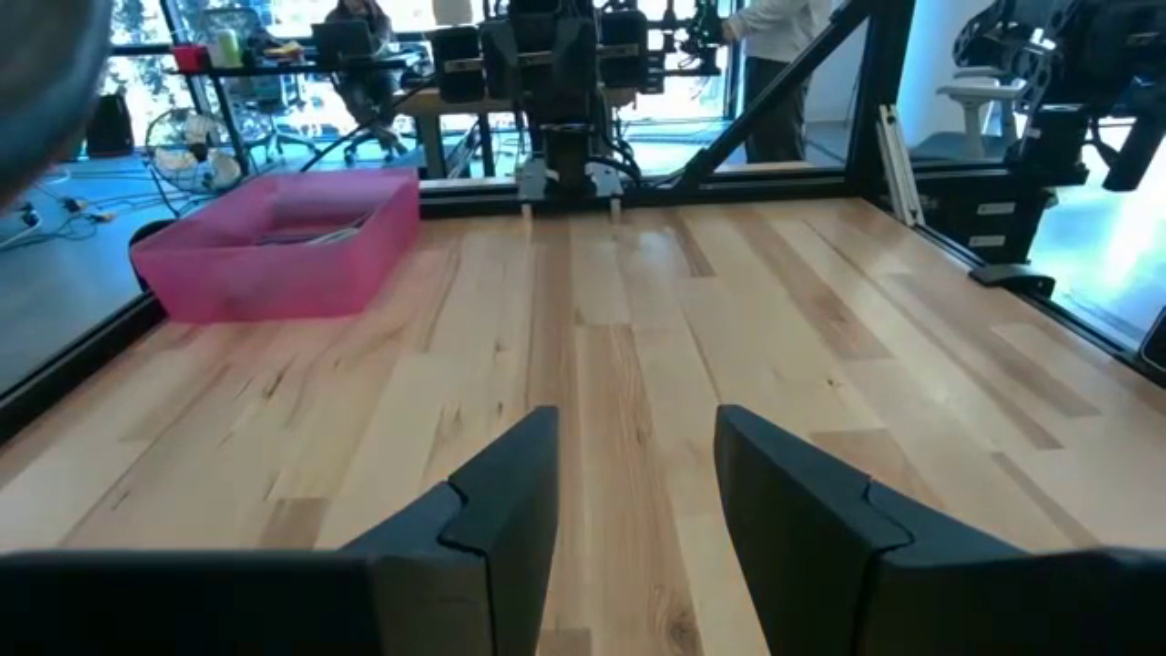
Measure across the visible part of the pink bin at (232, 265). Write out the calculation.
Real span ≈ 24.7 cm
Edges: (131, 255), (413, 239)
Span in pixels = sqrt((413 - 131)^2 + (255 - 239)^2) = 282 px
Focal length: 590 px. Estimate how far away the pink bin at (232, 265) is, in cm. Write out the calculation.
Depth = focal length * real span / span in pixels = 590 * 24.7 / 282 = 51.7 cm
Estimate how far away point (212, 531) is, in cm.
29.8
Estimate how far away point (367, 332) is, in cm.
47.5
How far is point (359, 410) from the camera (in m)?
0.382
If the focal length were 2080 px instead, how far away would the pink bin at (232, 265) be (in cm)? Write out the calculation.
Depth = focal length * real span / span in pixels = 2080 * 24.7 / 282 = 182.2 cm
